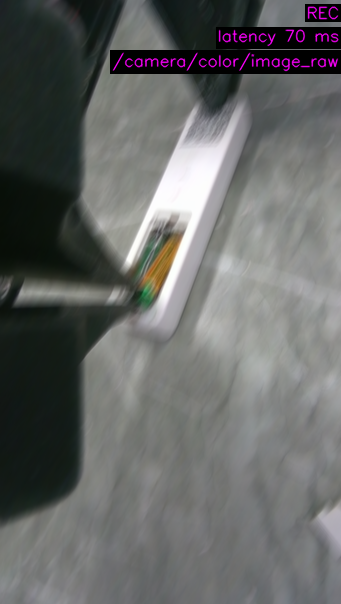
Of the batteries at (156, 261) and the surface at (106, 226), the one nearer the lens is the batteries at (156, 261).
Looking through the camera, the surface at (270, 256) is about 6.3 in away.
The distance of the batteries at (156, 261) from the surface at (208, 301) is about 1.4 in.
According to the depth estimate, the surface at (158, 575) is 5.0 in from the camera.
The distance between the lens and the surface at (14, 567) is 5.9 in.
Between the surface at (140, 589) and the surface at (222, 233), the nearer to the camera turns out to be the surface at (140, 589).
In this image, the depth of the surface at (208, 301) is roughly 6.5 in.
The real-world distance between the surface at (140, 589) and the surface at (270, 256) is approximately 6.3 in.
